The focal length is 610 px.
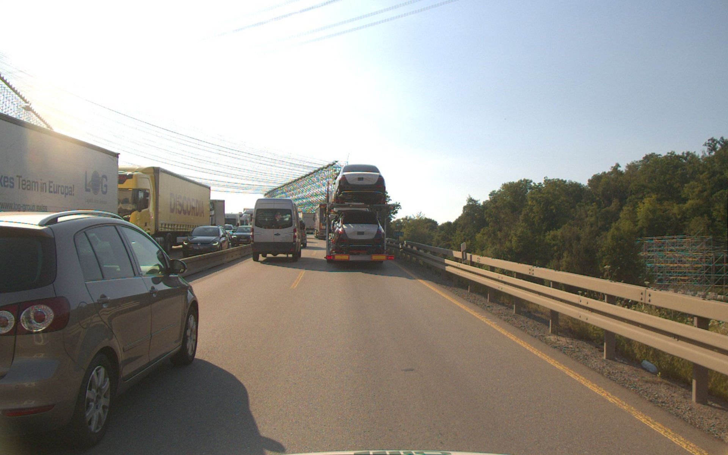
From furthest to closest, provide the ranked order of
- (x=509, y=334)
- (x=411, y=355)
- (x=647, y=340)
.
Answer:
(x=509, y=334)
(x=411, y=355)
(x=647, y=340)

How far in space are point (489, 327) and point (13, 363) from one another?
745 cm

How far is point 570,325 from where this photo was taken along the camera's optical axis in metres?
10.9

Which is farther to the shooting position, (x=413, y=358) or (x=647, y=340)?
(x=413, y=358)

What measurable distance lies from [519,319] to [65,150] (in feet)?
47.6

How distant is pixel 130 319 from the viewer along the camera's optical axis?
4789mm

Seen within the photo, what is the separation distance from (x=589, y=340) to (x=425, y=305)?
3.91m

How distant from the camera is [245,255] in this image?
99.1 ft

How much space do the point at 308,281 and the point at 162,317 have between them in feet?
39.2

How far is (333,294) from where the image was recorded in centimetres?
1412

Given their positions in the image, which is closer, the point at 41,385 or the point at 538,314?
the point at 41,385

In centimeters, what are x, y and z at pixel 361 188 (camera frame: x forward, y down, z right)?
(2183, -119, -28)

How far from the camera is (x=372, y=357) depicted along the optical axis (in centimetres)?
739

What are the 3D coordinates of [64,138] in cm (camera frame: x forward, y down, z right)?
(1828, -241, -912)

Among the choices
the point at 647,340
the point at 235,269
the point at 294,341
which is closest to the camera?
the point at 647,340

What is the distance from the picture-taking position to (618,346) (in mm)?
8917

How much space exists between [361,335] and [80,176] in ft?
46.9

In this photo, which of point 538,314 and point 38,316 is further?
point 538,314

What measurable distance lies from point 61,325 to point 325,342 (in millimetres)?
4793

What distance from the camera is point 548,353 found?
7.66 metres

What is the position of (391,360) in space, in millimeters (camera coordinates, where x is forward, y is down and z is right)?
(7170, 1523, 249)

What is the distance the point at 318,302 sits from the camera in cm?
1255

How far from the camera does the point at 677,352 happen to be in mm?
5857
